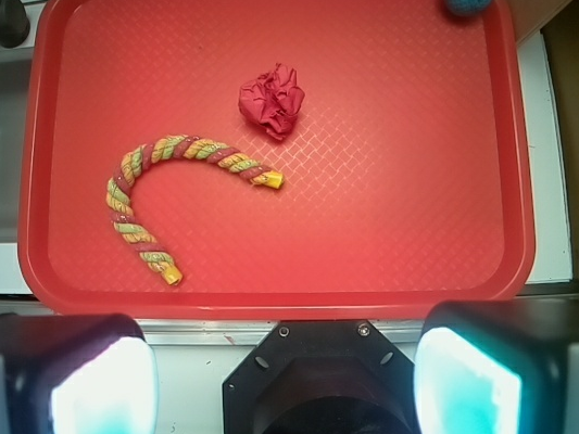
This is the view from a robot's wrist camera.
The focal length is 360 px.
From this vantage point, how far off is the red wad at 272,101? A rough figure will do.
Around 26 cm.

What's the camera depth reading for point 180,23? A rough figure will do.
It's roughly 30 cm from the lens.

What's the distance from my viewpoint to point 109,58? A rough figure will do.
Maybe 30 cm.

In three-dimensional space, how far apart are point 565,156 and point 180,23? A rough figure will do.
Best guess: 36 cm.

